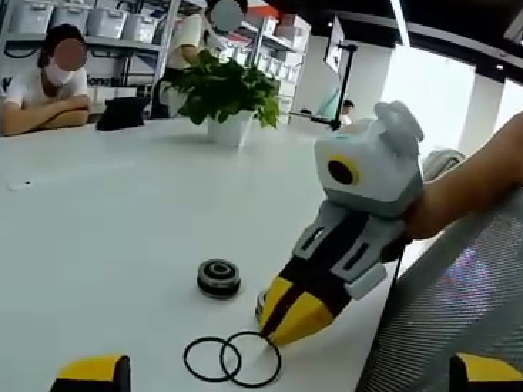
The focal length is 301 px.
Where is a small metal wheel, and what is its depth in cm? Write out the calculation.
Location: (218, 280)
Edges: (197, 279), (240, 279)
Span in the image = 240 − 197 = 43 px
Real span ≈ 4.1 cm
Distance = focal length × real span ÷ span in the image = 301 × 4.1 ÷ 43 = 28.7 cm
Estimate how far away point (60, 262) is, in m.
0.239
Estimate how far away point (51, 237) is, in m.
0.271
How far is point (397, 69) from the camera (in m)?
5.134
